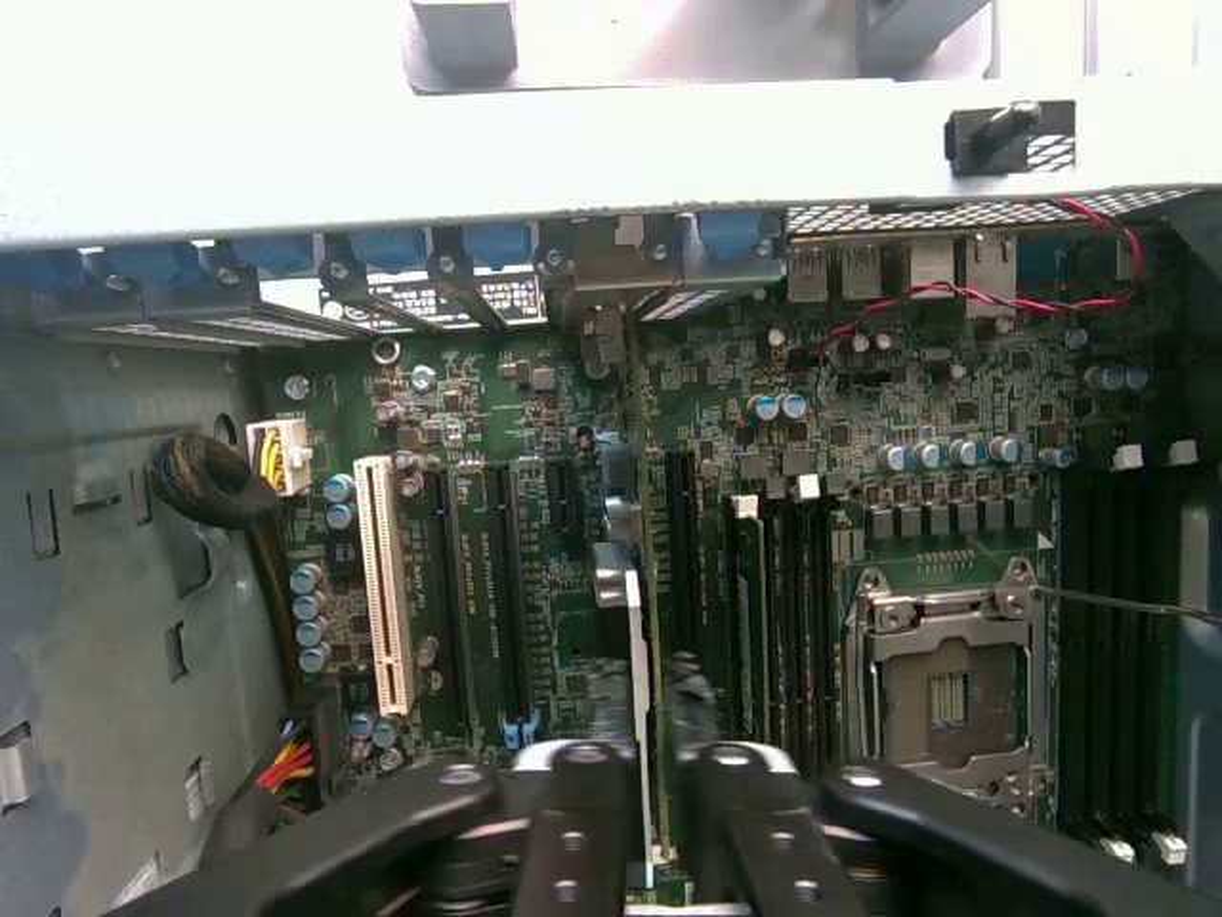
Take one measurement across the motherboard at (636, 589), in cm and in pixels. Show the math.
Actual size ~ 28.1 cm
Opposite edges: (301, 647), (1088, 513)
Apparent size = sqrt((1088 - 301)**2 + (647 - 513)**2) = 798 px
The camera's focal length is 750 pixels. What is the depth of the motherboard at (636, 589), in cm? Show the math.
Depth = focal length * actual size / apparent size = 750 * 28.1 / 798 = 26.4 cm
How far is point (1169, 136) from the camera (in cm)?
10.9
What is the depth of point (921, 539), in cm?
26.9
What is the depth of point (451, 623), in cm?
25.9
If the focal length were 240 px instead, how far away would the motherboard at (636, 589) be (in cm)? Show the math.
Depth = focal length * actual size / apparent size = 240 * 28.1 / 798 = 8.5 cm
